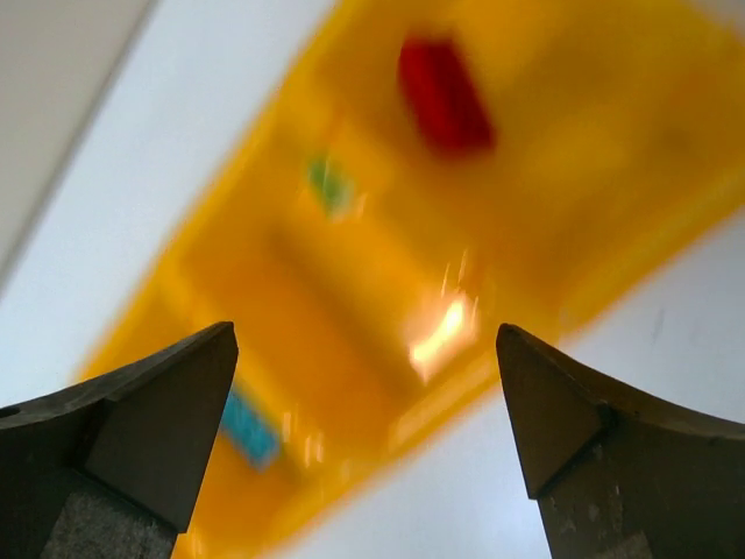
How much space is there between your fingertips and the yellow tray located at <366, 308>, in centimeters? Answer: 14.0 cm
